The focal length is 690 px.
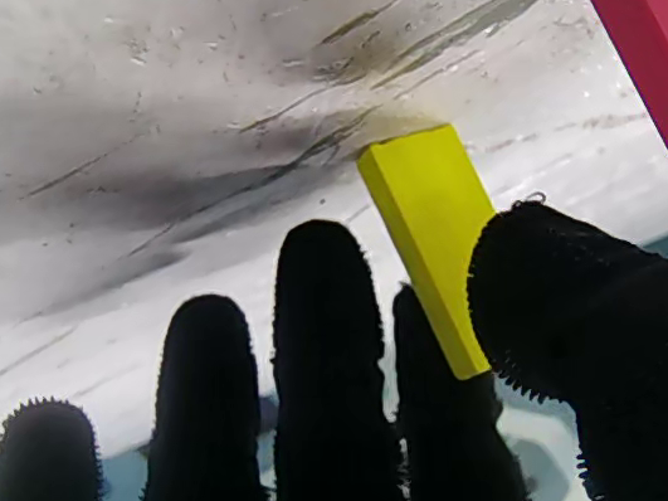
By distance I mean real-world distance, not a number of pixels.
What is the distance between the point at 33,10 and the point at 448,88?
6.6 cm

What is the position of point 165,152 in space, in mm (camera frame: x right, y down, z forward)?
(-22, -13, 96)

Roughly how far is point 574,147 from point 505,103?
0.192ft

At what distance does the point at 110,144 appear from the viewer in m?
0.088

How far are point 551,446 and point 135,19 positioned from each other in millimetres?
704

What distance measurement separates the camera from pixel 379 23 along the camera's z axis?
0.087 metres

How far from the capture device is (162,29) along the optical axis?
0.073 meters

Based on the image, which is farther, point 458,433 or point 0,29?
point 458,433

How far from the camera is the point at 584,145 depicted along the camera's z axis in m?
0.182

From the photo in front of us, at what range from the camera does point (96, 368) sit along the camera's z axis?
0.188 m

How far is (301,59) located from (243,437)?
64 millimetres

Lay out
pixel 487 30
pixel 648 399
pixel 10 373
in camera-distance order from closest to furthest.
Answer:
pixel 648 399
pixel 487 30
pixel 10 373

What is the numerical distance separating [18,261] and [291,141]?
0.146ft

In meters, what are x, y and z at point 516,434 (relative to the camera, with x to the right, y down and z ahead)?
(0.189, 0.190, 0.683)

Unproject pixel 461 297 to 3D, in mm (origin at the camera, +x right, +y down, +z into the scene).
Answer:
(21, 8, 113)

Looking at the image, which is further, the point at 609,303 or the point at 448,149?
the point at 448,149

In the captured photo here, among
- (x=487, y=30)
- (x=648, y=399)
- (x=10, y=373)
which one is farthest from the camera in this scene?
(x=10, y=373)

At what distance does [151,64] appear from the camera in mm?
77

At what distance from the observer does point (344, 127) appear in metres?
0.112

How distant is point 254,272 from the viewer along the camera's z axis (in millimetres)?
164

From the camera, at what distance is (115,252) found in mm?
119

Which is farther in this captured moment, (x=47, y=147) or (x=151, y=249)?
(x=151, y=249)

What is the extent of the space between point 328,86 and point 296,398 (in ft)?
0.158
